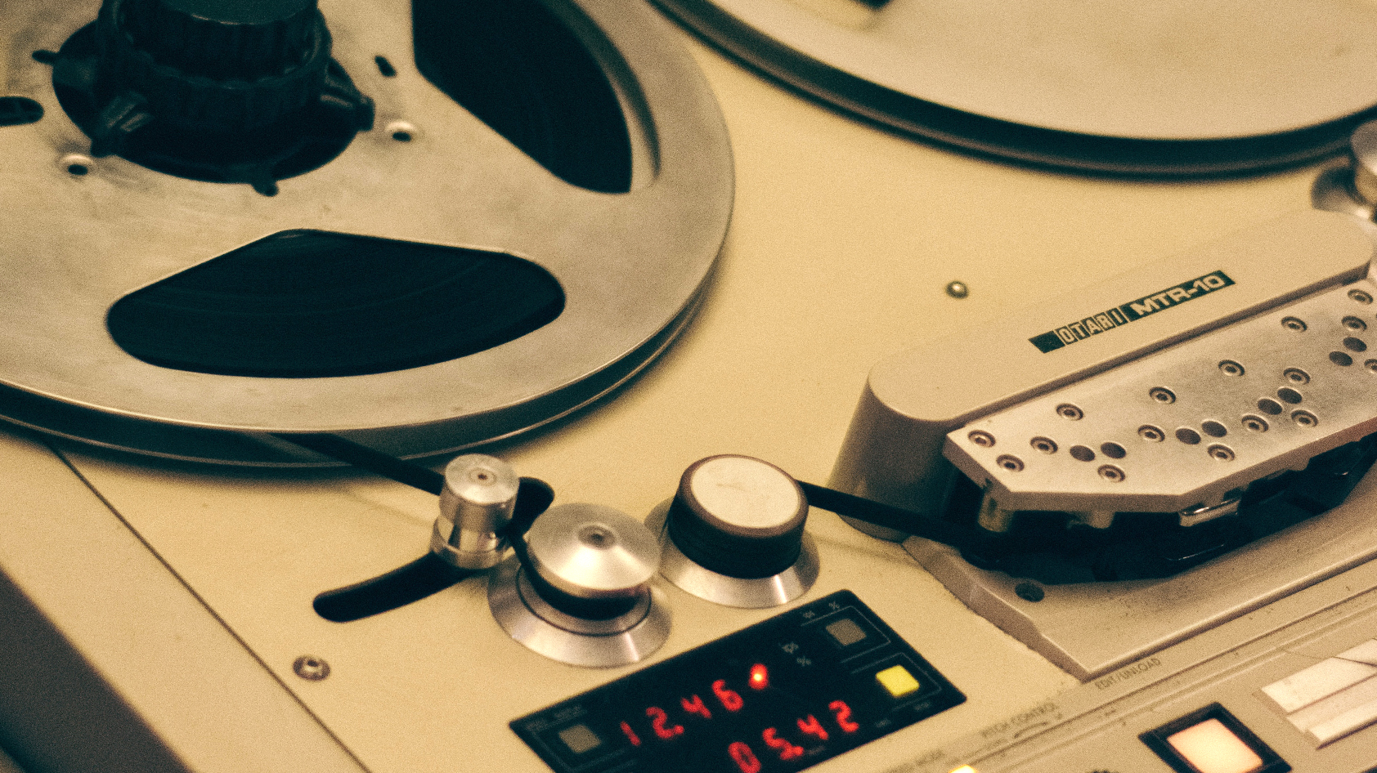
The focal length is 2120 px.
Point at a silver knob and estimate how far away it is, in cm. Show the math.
Position in the image: (592, 551)
Opposite edges: (527, 537), (658, 565)
Apparent span = √((658 − 527)² + (565 − 537)²) = 134 px
Actual span ≈ 3.3 cm
Depth = focal length × actual span ÷ apparent span = 2120 × 3.3 ÷ 134 = 52.2 cm
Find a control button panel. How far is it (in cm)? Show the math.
Position in the image: (751, 702)
Opposite edges: (527, 743), (928, 664)
Apparent span = √((928 − 527)² + (743 − 664)²) = 409 px
Actual span ≈ 10.0 cm
Depth = focal length × actual span ÷ apparent span = 2120 × 10.0 ÷ 409 = 51.8 cm
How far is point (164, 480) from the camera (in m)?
0.55
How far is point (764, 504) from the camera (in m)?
0.55
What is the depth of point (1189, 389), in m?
0.58
